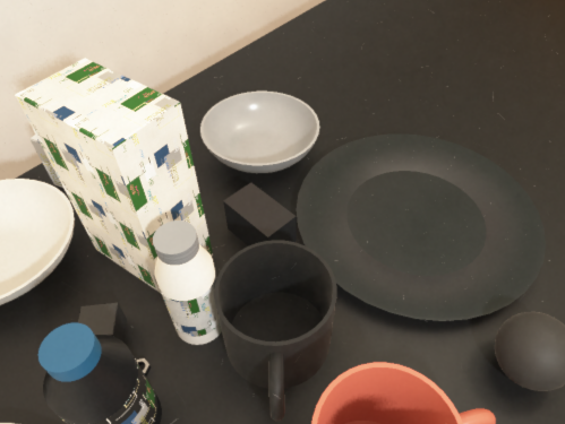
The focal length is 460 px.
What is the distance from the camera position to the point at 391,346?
0.396m

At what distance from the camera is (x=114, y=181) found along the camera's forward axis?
327 mm

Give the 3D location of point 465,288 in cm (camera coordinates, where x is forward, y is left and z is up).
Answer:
(42.0, -17.0, -7.1)

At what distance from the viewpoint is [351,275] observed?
43.0cm

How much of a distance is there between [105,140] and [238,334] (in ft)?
0.509

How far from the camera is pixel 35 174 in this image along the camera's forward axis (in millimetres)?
545

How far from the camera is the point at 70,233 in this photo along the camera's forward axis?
437 mm

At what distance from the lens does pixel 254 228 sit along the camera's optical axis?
436 mm

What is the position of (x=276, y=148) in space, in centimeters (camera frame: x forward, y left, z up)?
(56.4, 0.7, 7.7)

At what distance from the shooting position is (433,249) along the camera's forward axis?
1.506 ft

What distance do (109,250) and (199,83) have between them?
0.316 meters

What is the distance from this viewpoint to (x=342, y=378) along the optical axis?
275mm

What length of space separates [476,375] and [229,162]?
1.032 ft

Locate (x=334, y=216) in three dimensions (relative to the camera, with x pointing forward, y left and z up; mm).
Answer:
(484, -55, -5)

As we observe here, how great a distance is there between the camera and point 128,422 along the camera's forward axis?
31.1cm
